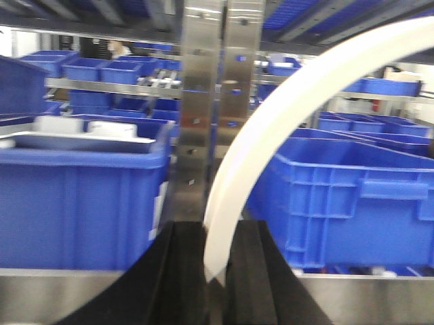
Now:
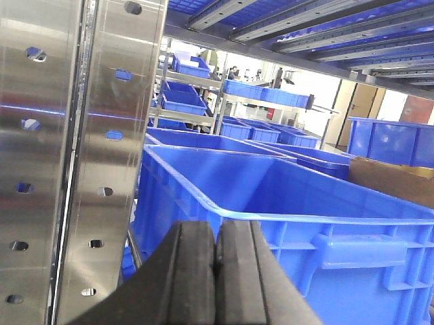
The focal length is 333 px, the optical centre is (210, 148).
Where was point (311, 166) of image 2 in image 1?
[391, 147]
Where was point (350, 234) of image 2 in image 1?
[382, 178]
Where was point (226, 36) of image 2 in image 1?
[310, 42]
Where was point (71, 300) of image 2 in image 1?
hidden
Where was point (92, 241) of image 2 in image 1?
hidden
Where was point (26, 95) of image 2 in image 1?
[194, 105]
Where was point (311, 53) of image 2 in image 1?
hidden
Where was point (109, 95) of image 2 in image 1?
[229, 102]
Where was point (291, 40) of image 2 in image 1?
hidden
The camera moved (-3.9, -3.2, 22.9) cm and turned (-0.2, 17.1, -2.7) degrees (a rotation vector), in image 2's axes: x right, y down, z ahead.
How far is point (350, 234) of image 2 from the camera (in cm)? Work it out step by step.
Match in image 1: (382, 178)
Lens distortion: small
With the camera's turn undone = (382, 178) rotated by (0.2, -17.1, 2.7) degrees = (269, 179)
Parallax in x = 269 − 350 = -81 px
Pixels from centre = 269 − 210 = 59 px
Depth = (focal length × move right − pixels from centre × move ahead) / parallax = (333 × (-3.9) − 59 × 22.9) / (-81) = (-1298.7 − 1351.1) / (-81) = -2649.8 / (-81) = 32.7 cm
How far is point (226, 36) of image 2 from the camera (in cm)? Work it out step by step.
Match in image 1: (310, 42)
Lens distortion: small
With the camera's turn undone = (310, 42) rotated by (0.2, -17.1, 2.7) degrees = (212, 48)
Parallax in x = 212 − 226 = -14 px
Pixels from centre = 212 − 210 = 2 px
Depth = (focal length × move right − pixels from centre × move ahead) / parallax = (333 × (-3.9) − 2 × 22.9) / (-14) = (-1298.7 − 45.8) / (-14) = -1344.5 / (-14) = 96.0 cm
